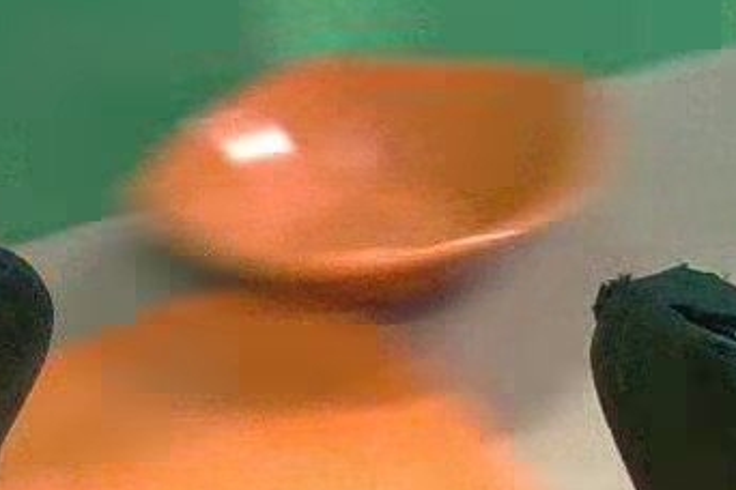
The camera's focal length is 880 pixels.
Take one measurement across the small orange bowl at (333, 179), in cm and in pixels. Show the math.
True size ≈ 18.8 cm
Opposite edges: (141, 173), (584, 189)
Size in the image = √((584 - 141)² + (189 - 173)²) = 443 px
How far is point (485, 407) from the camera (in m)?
0.322
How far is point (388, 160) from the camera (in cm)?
45.7
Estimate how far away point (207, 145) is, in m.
0.432
